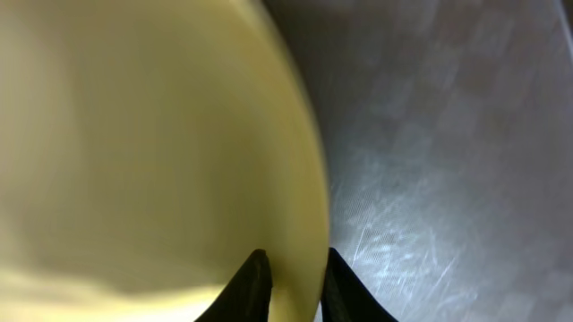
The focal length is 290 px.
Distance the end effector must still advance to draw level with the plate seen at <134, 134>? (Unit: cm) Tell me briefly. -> Something like 0.9 centimetres.
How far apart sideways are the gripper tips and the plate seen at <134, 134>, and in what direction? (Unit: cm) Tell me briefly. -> About 4.4 centimetres to the left.
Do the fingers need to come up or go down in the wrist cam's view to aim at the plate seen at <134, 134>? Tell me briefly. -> Up from the camera's view.
